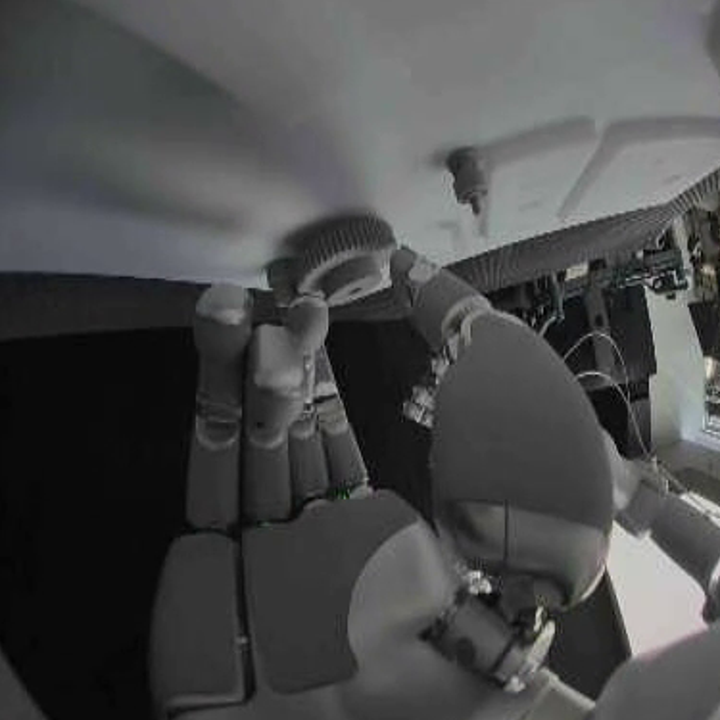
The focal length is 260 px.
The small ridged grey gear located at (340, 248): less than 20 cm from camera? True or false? True
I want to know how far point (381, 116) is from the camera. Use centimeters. 6.2 cm
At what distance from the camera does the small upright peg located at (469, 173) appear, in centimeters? 8.1 cm
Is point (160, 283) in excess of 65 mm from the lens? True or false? True
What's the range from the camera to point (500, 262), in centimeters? 28.8 cm
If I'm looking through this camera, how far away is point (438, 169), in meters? 0.092 m
